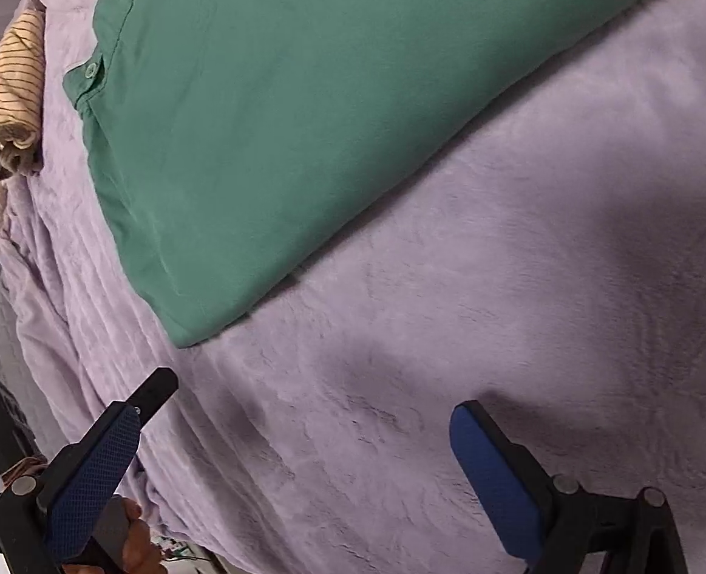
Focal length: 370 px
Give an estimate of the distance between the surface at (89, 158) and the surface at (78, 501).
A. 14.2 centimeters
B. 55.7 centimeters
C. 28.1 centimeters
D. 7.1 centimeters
C

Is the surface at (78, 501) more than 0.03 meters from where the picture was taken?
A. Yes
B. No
A

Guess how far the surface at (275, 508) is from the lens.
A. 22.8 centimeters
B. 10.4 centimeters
A

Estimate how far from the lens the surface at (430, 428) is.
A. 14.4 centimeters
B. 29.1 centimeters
A

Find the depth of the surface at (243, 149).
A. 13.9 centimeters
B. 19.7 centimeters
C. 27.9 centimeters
A

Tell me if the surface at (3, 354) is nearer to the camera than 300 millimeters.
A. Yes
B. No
B

